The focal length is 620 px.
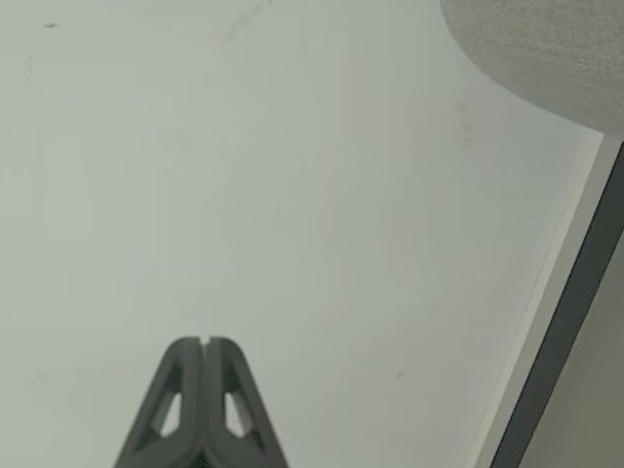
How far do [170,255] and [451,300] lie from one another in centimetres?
31.1

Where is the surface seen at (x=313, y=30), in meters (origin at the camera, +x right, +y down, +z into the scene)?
(-0.004, -0.177, 0.569)

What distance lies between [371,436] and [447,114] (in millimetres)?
381

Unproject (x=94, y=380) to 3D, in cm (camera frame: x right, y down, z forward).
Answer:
(-24.4, 16.2, 64.3)

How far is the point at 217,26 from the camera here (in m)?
0.550

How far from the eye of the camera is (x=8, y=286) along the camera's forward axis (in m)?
0.587

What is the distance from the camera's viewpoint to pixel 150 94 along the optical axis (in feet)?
1.823

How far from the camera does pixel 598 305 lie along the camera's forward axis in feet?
2.431

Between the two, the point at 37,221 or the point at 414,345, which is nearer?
the point at 37,221

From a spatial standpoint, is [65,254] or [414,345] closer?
[65,254]

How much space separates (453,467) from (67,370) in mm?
501

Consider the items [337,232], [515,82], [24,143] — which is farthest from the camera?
[337,232]

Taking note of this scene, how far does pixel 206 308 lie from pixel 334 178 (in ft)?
0.613

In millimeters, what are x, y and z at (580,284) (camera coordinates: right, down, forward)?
(285, 56, 712)

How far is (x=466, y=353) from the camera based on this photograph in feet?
2.386

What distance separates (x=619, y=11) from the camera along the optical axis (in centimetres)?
26.1

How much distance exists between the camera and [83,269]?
1.959 feet

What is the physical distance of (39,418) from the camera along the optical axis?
0.647m

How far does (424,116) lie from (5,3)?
15.22 inches

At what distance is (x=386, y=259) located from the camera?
66.2cm

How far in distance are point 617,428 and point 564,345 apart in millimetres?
105

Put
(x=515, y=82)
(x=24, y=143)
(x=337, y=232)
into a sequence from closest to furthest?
(x=515, y=82), (x=24, y=143), (x=337, y=232)
